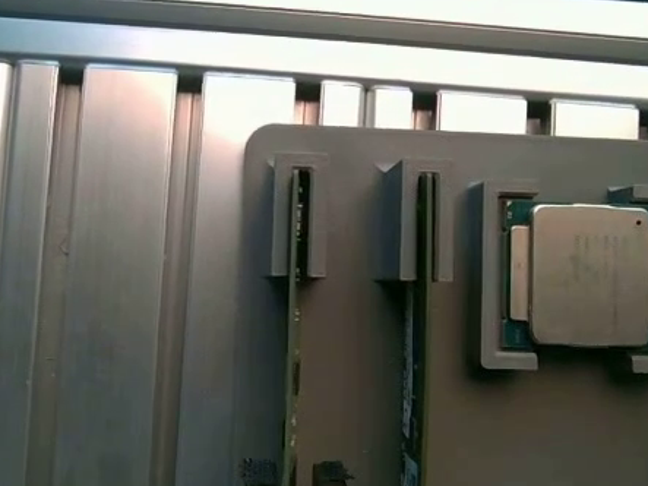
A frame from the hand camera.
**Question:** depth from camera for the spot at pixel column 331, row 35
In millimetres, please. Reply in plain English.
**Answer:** The spot at pixel column 331, row 35 has a depth from the camera of 201 mm.

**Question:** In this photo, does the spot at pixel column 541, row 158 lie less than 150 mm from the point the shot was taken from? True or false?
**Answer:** False.

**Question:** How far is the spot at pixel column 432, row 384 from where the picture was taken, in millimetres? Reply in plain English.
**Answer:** The spot at pixel column 432, row 384 has a depth from the camera of 187 mm.

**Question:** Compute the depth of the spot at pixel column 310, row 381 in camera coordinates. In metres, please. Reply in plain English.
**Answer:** Seen from the camera, the spot at pixel column 310, row 381 lies at a depth of 0.182 m.

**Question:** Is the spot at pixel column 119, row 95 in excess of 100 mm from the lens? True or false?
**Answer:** True.

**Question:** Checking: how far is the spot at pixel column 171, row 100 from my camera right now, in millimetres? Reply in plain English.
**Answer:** The z-distance from the camera to the spot at pixel column 171, row 100 is 191 mm.

